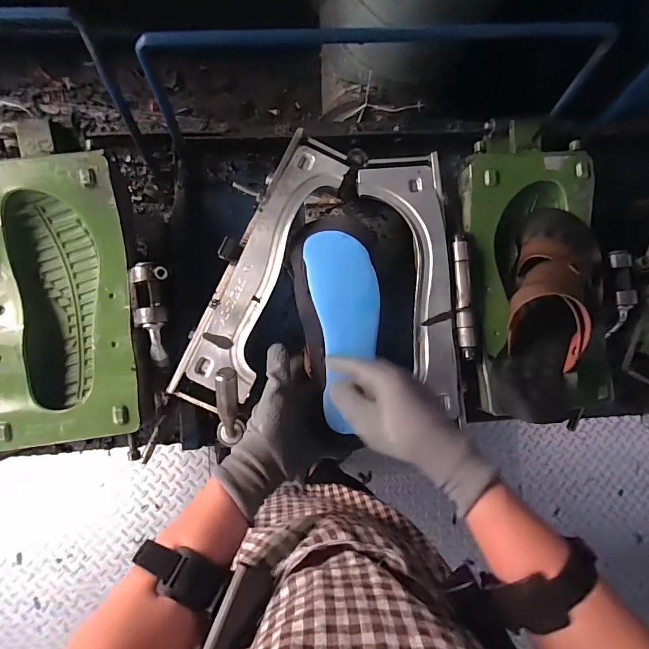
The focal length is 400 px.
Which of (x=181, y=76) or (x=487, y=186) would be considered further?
(x=181, y=76)

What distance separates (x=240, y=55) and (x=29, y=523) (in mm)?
1648

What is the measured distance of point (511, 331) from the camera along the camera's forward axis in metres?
0.495

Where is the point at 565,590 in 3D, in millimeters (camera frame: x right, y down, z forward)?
(179, 198, 297)

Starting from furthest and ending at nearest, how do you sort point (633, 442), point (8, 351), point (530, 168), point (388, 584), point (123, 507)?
point (633, 442) > point (123, 507) > point (530, 168) > point (8, 351) > point (388, 584)

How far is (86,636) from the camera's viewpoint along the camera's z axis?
29.1 cm

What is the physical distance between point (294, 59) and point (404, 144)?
0.923m

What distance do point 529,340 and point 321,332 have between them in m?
0.264

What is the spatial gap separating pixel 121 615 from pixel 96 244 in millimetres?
391

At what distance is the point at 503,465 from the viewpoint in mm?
1363

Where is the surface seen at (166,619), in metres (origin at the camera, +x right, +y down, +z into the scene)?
(-0.123, 0.231, 0.311)

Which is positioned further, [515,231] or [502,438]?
[502,438]

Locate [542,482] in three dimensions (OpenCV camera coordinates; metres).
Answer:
(0.757, 0.548, 1.382)

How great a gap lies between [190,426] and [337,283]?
337 millimetres

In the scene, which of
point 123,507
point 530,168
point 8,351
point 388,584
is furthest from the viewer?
point 123,507

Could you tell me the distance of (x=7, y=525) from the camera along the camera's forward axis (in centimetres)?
122.3

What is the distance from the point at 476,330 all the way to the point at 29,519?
145.6 centimetres

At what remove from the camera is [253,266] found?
491mm

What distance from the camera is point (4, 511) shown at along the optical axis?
122.6cm

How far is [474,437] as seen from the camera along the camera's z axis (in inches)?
55.24

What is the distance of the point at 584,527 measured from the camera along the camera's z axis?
1370mm

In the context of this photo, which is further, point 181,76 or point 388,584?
point 181,76

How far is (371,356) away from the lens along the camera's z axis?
466mm
